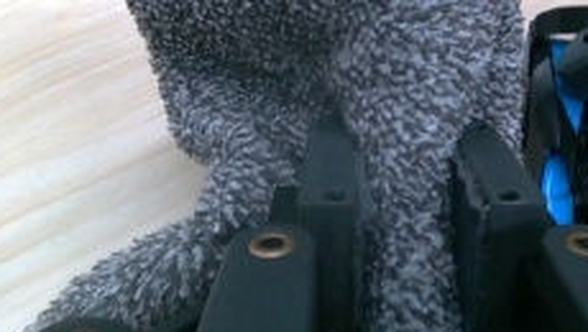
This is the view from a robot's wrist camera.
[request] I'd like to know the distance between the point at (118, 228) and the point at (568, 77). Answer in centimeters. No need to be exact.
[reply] 13 cm
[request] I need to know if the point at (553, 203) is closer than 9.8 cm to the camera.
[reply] No
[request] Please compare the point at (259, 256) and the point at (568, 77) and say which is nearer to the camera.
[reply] The point at (259, 256)
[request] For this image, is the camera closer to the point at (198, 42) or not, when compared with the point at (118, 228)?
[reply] Yes
